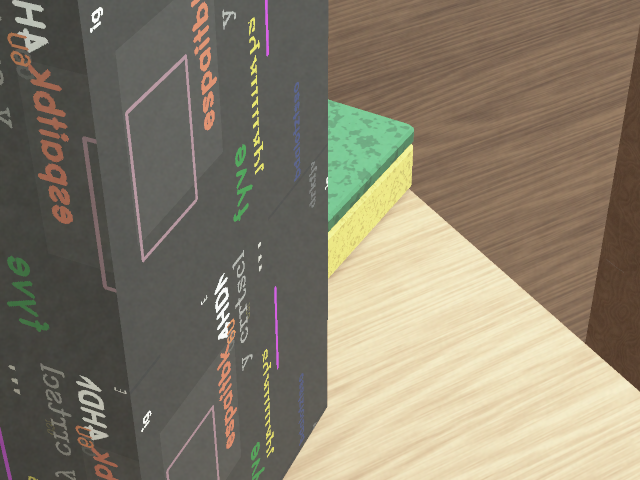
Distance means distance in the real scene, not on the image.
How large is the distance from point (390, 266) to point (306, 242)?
0.343 feet

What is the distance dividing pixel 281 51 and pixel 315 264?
71mm

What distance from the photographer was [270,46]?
257 millimetres

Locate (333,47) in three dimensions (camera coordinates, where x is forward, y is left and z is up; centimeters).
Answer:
(182.5, -1.9, 27.6)

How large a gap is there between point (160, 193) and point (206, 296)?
0.122ft

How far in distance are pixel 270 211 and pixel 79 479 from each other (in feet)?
0.229

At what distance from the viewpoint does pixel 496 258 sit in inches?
57.01

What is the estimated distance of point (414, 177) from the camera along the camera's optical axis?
5.160 ft

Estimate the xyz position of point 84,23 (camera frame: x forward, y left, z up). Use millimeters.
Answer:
(190, 35, 32)

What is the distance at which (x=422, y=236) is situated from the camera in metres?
0.419

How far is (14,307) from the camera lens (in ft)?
0.777

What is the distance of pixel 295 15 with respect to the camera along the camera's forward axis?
0.264 metres

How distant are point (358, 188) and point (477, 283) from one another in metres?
0.048

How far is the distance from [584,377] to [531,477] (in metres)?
0.043

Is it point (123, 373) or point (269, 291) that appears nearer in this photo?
point (123, 373)

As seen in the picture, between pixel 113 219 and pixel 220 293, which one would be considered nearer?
pixel 113 219

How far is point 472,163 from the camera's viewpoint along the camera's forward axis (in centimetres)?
159.6

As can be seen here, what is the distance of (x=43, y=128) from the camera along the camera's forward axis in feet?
0.675

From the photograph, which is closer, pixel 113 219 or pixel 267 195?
pixel 113 219

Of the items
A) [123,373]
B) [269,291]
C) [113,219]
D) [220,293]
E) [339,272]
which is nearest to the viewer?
[113,219]

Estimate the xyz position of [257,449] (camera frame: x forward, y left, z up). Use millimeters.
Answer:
(312, 15, -51)

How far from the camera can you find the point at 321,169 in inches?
11.93

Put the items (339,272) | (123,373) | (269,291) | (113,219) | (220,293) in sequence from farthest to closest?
1. (339,272)
2. (269,291)
3. (220,293)
4. (123,373)
5. (113,219)
